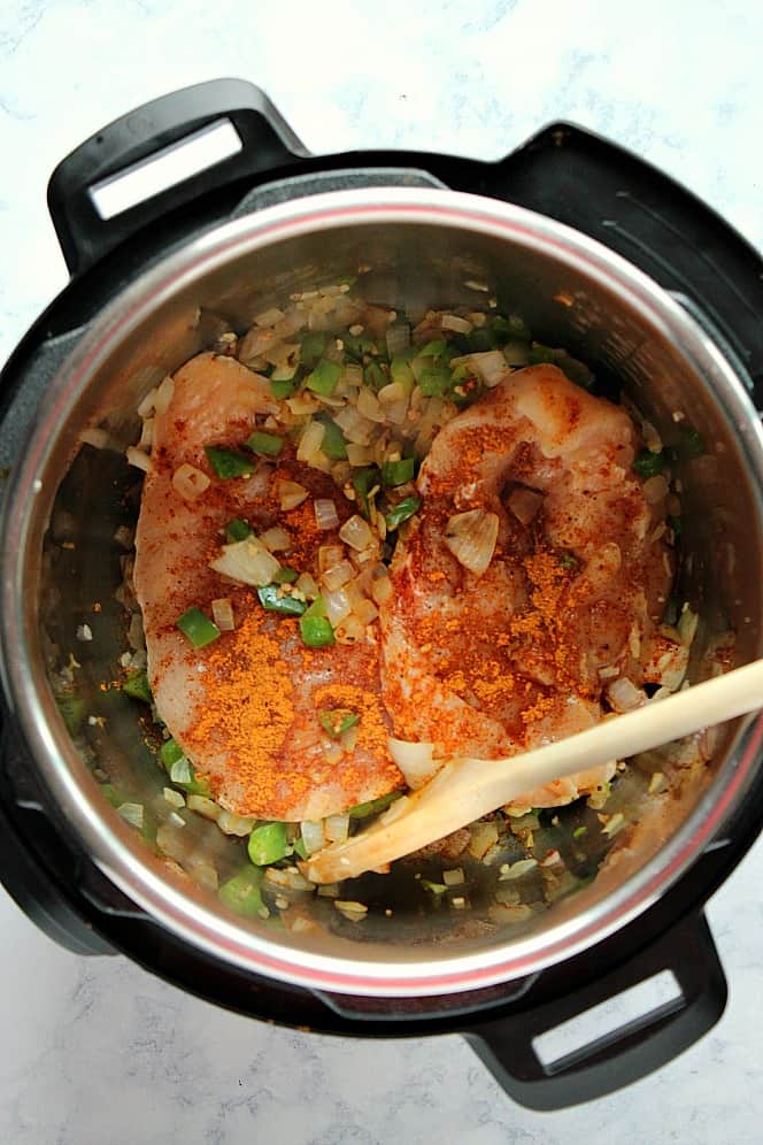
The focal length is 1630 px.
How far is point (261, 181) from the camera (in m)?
0.49
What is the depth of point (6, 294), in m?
0.58
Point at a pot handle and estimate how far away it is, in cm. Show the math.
Location: (619, 1043)
Opposite edges: (500, 1082), (721, 967)
Size in the image = √((721 − 500)² + (1082 − 967)²) = 249 px
Real size ≈ 7.7 cm
Depth = focal length × real size / size in the image = 1630 × 7.7 / 249 = 50.4 cm
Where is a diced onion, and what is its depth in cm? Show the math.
Location: (247, 562)
Opposite edges: (210, 561), (278, 568)
Size in the image = √((278 − 210)² + (568 − 561)²) = 68 px
Real size ≈ 2.4 cm
Depth = focal length × real size / size in the image = 1630 × 2.4 / 68 = 57.5 cm
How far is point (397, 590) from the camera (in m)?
0.57
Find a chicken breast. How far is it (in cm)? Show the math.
Location: (266, 651)
Opposite edges: (183, 368), (300, 820)
Size in the image = √((300 − 183)² + (820 − 368)²) = 467 px
Real size ≈ 16.2 cm
Depth = focal length × real size / size in the image = 1630 × 16.2 / 467 = 56.5 cm
